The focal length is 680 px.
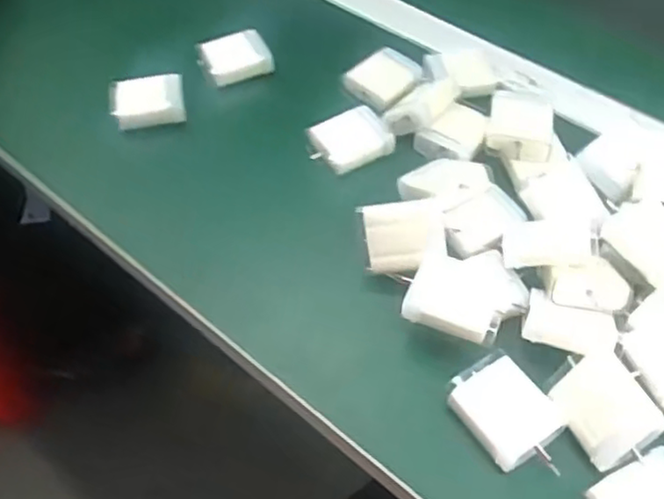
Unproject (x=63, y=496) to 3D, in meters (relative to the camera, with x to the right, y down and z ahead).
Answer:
(-0.475, 0.438, 1.213)

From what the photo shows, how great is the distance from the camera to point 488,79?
1.698 ft

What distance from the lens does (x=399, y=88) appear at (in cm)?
51.3

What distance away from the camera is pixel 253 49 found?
0.529 m

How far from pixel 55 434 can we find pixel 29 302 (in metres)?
0.250

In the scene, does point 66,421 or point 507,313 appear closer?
point 507,313

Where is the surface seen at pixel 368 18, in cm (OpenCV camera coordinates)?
(3.1, -19.7, 58.4)

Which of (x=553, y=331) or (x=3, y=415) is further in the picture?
(x=3, y=415)

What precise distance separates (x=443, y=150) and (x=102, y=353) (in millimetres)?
887

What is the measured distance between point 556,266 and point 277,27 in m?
0.320

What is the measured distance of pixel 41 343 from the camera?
111.6cm

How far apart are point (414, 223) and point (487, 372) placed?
98 millimetres

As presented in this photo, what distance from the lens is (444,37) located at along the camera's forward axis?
1.877 ft

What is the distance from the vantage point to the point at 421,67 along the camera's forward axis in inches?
20.77

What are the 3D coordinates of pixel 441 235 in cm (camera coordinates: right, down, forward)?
(6.4, -0.8, 40.0)

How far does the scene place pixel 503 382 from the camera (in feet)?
1.172

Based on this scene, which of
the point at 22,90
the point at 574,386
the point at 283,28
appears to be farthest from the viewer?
the point at 283,28

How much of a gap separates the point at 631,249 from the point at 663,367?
75 millimetres

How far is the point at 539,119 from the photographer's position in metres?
0.465

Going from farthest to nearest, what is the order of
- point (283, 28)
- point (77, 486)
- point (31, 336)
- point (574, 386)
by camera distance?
point (77, 486) → point (31, 336) → point (283, 28) → point (574, 386)

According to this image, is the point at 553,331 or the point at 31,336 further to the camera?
the point at 31,336

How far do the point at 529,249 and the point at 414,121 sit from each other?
13.7 cm

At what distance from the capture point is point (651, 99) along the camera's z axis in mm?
847
